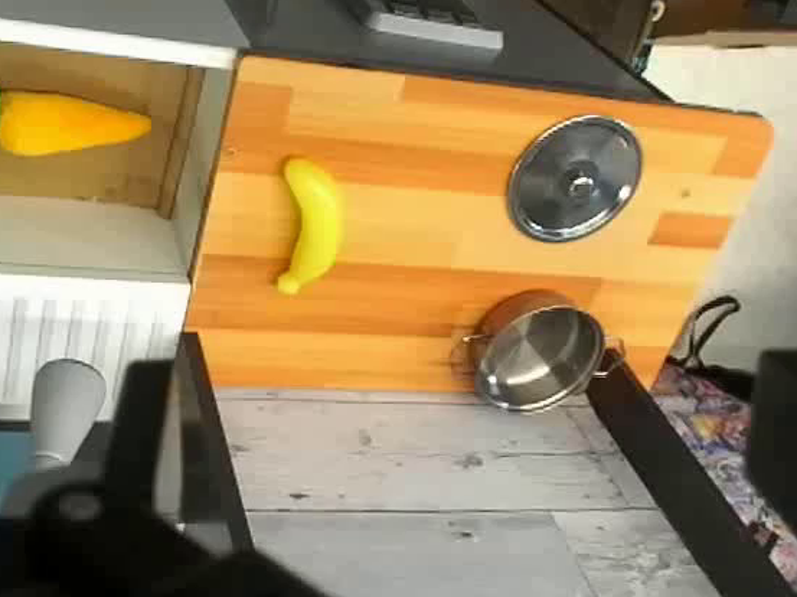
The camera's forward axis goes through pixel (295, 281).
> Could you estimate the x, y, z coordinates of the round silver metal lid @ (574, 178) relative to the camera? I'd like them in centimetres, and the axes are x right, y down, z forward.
(19.2, -6.7, 71.0)
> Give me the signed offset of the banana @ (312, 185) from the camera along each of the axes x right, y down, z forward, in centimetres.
(1.5, -5.7, 65.4)
